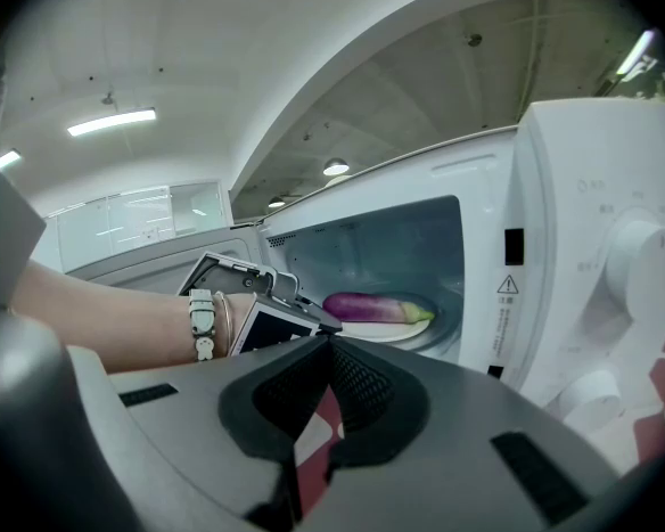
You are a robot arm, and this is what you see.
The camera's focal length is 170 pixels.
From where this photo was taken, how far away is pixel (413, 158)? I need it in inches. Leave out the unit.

3.9

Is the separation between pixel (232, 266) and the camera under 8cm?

No

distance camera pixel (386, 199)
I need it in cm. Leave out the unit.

12.3

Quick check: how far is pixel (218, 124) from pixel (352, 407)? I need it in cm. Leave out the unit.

396.0

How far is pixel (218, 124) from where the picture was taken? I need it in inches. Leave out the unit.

86.4

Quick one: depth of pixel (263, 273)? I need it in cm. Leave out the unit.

16.2

